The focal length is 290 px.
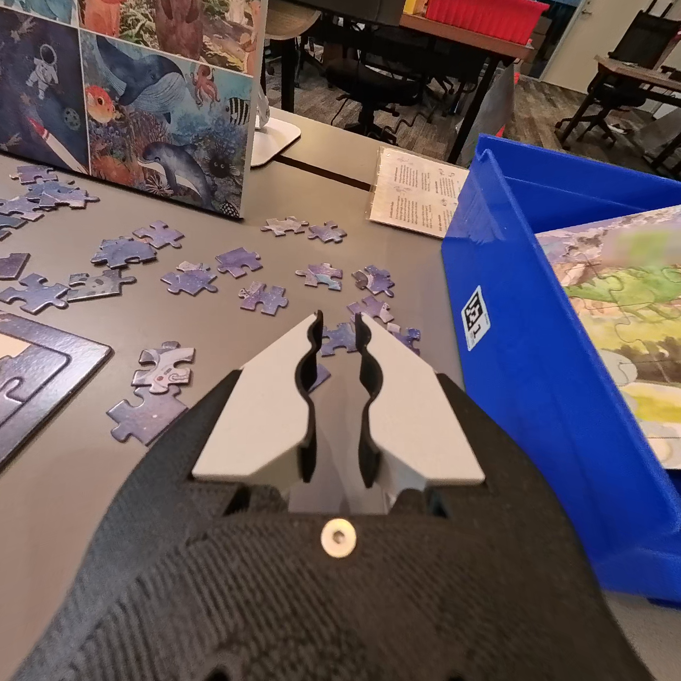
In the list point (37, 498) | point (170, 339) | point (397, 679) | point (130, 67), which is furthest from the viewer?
point (130, 67)

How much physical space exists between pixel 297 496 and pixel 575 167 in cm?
33.9

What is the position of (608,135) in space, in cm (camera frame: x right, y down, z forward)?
(313.8, -240.6, 335.1)

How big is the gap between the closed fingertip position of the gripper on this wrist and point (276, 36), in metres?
0.281

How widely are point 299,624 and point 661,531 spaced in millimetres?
99

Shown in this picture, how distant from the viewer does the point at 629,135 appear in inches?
143.46

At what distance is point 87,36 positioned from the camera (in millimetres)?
238

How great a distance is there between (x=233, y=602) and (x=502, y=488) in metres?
0.055

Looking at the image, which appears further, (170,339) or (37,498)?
(170,339)

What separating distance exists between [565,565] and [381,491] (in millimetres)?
121

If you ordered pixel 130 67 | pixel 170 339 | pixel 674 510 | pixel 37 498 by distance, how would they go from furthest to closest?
pixel 130 67, pixel 170 339, pixel 37 498, pixel 674 510

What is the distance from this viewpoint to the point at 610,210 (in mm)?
269

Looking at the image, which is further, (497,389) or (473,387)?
(473,387)

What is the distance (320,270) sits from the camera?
0.261 meters

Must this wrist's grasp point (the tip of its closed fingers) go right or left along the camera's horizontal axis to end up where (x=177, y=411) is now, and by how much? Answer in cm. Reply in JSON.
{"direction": "left", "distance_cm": 9.6}

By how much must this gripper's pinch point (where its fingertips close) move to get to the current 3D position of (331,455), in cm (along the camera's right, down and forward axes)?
(-0.5, 8.2, 1.5)

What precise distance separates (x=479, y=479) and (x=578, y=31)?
7.273 m

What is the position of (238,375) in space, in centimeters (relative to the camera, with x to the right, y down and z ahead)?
(-3.3, 1.1, 9.2)

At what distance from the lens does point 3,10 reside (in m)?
0.237

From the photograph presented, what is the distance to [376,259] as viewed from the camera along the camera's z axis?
285 millimetres

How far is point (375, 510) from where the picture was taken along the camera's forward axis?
6.09 inches

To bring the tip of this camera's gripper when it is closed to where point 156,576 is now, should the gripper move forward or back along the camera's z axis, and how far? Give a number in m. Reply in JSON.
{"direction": "back", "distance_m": 0.108}

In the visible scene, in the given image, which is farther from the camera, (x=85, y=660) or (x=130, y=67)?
(x=130, y=67)

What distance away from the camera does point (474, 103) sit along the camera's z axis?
1419 mm

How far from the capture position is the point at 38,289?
20.0 centimetres

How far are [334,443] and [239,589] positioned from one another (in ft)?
0.429

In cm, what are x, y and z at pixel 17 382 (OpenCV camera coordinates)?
(-18.3, 2.4, 16.2)
